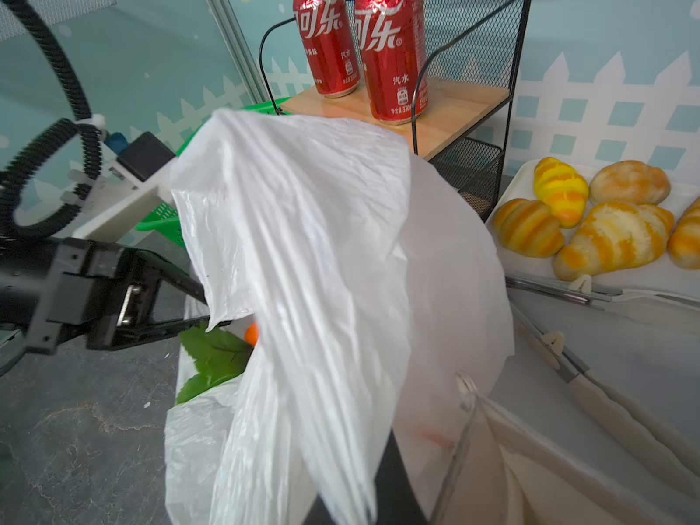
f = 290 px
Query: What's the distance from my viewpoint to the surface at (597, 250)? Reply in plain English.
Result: The surface at (597, 250) is at a depth of 0.31m.
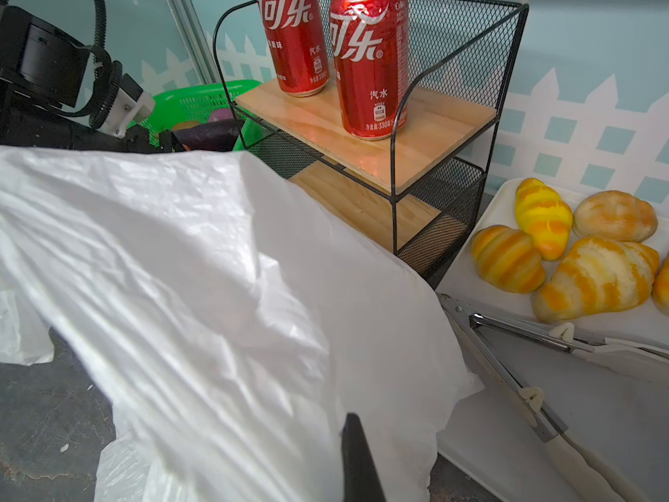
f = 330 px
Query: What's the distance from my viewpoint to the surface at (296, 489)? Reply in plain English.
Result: The surface at (296, 489) is at a depth of 0.07m.
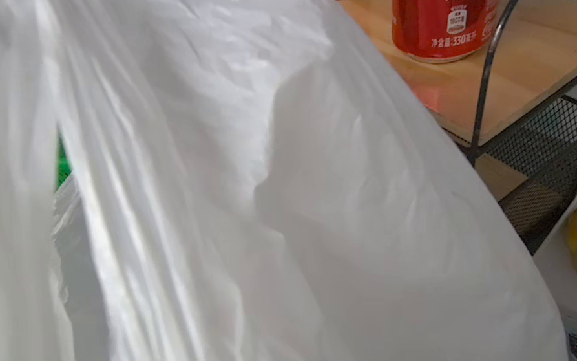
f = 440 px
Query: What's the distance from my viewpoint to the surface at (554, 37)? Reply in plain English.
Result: The surface at (554, 37) is at a depth of 0.30m.
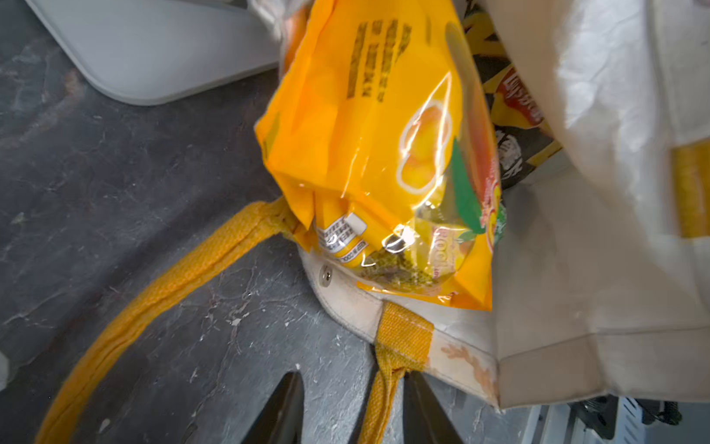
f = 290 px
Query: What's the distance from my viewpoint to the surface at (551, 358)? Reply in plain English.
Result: The surface at (551, 358) is at a depth of 0.19m.
